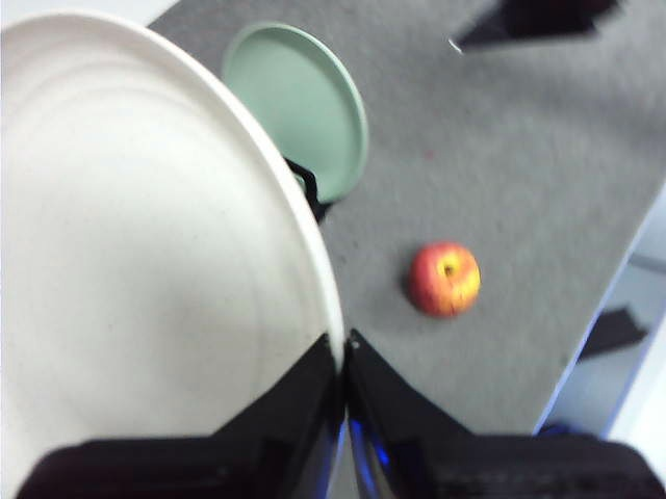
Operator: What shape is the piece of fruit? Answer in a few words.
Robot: Roughly round
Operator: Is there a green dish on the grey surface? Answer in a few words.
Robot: Yes, there is.
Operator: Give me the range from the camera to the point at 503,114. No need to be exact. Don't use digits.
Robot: Twenty-four inches
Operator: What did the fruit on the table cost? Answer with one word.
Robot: Unknown
